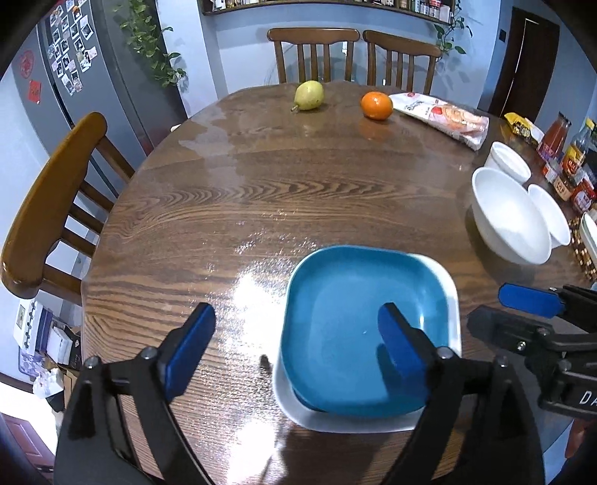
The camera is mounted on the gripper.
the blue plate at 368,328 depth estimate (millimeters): 166
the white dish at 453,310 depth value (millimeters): 156
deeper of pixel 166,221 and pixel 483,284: pixel 166,221
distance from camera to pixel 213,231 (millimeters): 241
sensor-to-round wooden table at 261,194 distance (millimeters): 268
